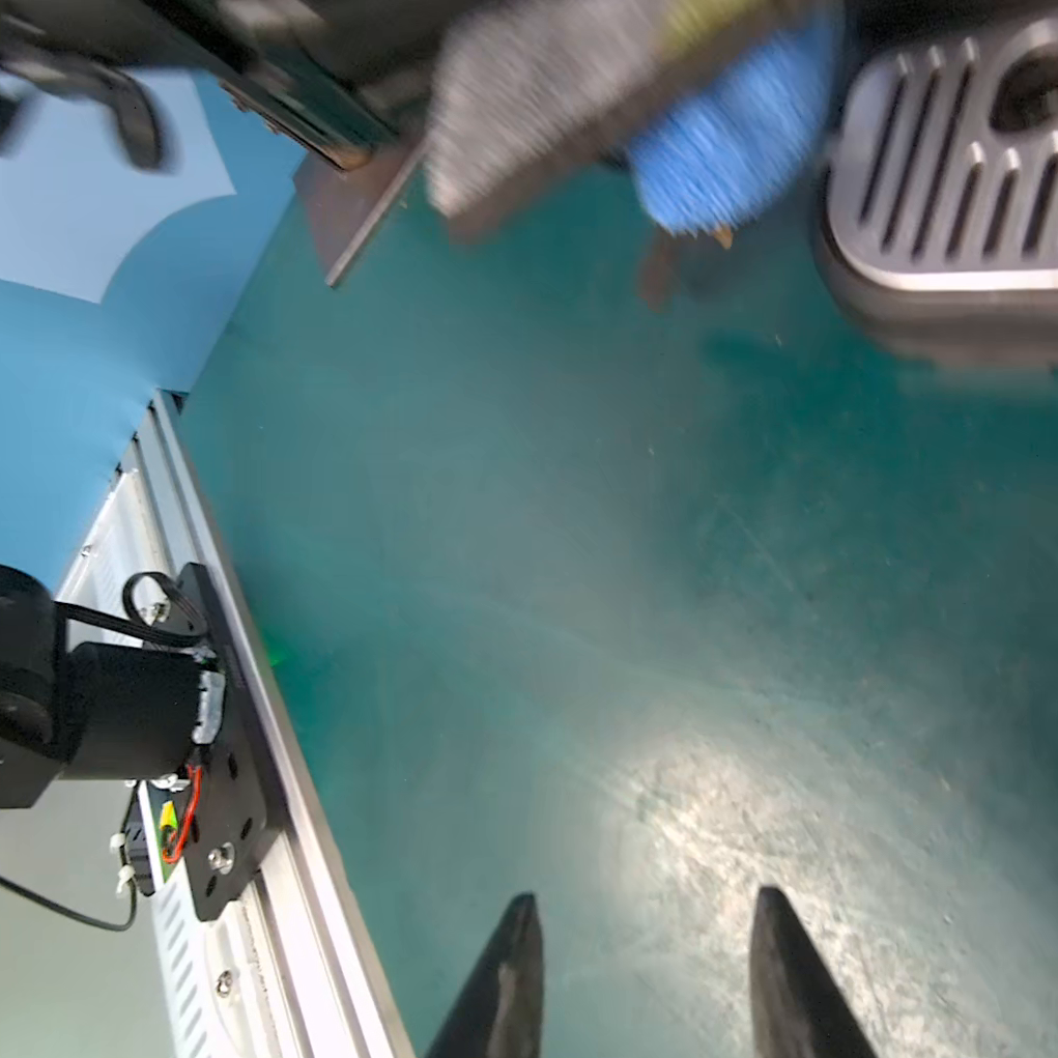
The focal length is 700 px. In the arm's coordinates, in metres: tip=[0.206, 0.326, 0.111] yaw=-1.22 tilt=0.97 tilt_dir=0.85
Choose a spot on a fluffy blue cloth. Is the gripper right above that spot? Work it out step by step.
Fluffy blue cloth: pixel (724, 154)
Going straight down, the gripper lands at: (868, 910)
Offset right in the image ≈ 0.009 m, after correcting for the viewing angle (in raw pixels, the point is left of the landing spot)
Offset up in the image ≈ 0.152 m
Image right, in the arm's axes = (cos(yaw), sin(yaw)) = (cos(-1.22), sin(-1.22)) = (0.344, -0.939)
Image up, in the arm's axes = (-sin(yaw), cos(yaw)) = (0.939, 0.344)
Move = offset right × image right + offset up × image up = 0.009 × (0.344, -0.939) + 0.152 × (0.939, 0.344) = (0.146, 0.044) m
Goal = tip + move = (0.206, 0.326) + (0.146, 0.044) = (0.352, 0.370) m
Distance to move = √(0.146² + 0.044²) = 0.152 m
Lined up (within 0.02 m)? 0.152 ≥ 0.02, so no
